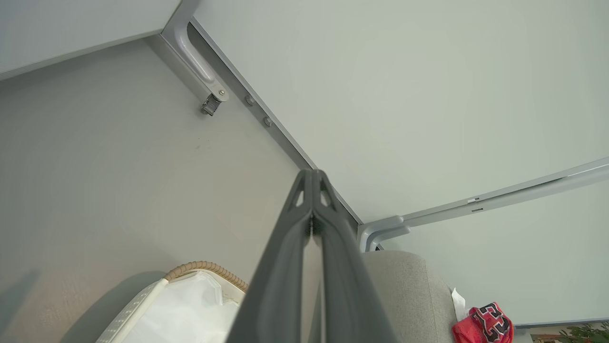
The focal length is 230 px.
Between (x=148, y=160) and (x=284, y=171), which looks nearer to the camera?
(x=148, y=160)

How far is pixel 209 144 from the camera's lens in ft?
2.190

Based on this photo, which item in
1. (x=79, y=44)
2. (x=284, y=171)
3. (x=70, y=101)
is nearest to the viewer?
(x=79, y=44)

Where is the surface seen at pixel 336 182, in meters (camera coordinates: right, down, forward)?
(0.123, 0.011, 0.892)

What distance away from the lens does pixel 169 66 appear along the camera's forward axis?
659 mm

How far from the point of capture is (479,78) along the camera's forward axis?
572mm

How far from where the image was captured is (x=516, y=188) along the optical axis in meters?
0.731

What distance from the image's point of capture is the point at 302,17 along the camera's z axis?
1.981 ft

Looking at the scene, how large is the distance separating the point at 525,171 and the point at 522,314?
914 millimetres

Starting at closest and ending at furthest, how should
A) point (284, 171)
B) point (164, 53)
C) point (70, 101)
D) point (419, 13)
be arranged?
point (70, 101) < point (419, 13) < point (164, 53) < point (284, 171)

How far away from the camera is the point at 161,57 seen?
64.9 cm

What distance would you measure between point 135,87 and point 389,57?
655 mm

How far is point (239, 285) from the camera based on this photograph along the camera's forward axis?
401 millimetres

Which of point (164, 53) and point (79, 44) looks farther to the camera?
point (164, 53)

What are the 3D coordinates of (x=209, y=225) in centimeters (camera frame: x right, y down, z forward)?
(-23.6, 11.3, 56.9)

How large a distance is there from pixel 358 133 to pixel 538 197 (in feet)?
2.101

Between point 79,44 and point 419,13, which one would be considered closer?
point 79,44

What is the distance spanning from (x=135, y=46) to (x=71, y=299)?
0.608 metres

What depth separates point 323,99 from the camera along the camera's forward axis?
719 mm

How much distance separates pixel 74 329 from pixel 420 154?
897 mm

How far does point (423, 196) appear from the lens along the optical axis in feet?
2.735

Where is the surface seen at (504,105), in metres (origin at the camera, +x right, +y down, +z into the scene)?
(0.528, -0.197, 0.590)

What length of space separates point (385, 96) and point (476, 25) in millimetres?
255
